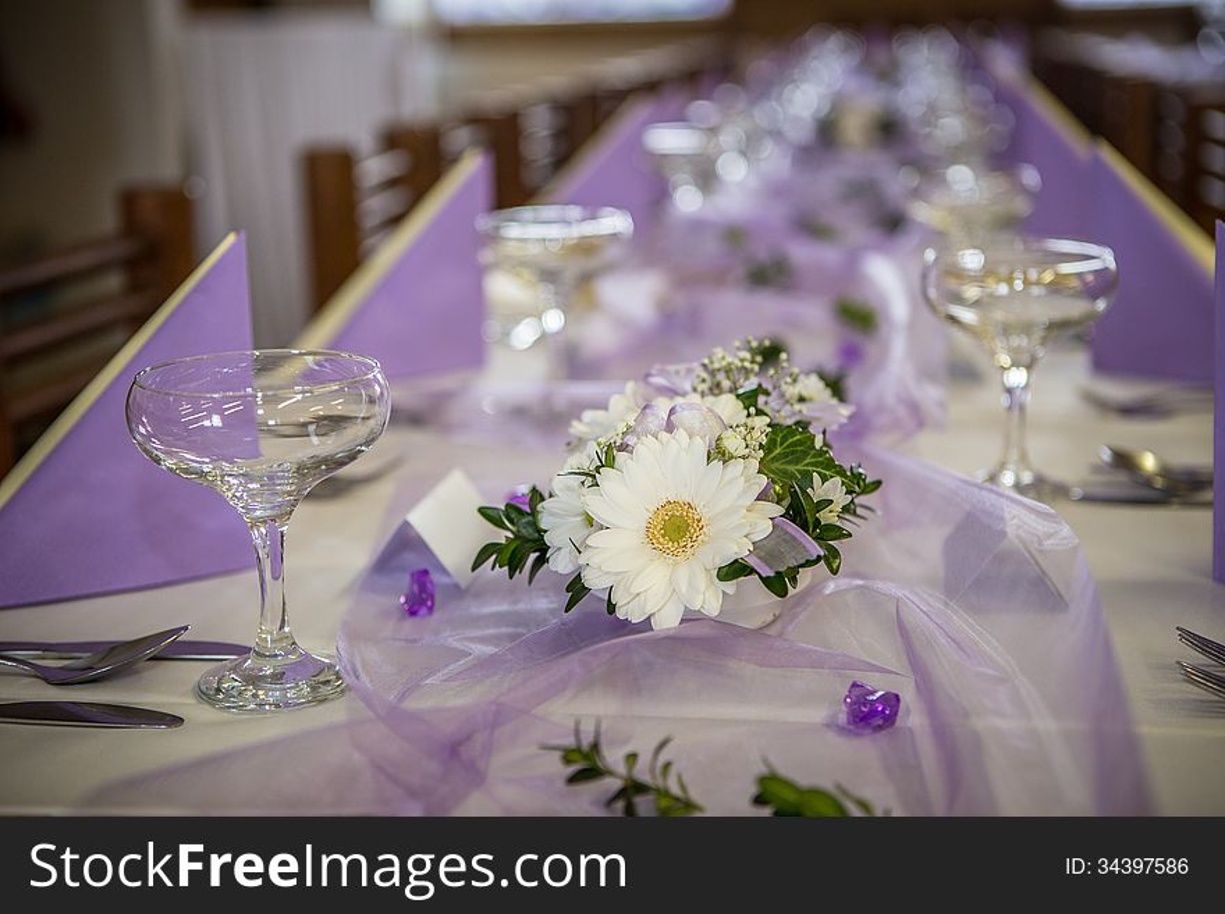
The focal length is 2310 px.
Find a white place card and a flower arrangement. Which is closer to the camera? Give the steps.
White place card: pixel (453, 523), depth ≈ 105.0 cm
Flower arrangement: pixel (692, 488), depth ≈ 90.3 cm
Compare the depths: 90.3 < 105.0
Closer: flower arrangement
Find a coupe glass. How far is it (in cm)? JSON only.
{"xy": [263, 477], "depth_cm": 92.8}
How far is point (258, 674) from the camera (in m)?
0.947
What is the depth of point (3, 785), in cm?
87.3
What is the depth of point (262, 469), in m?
0.925
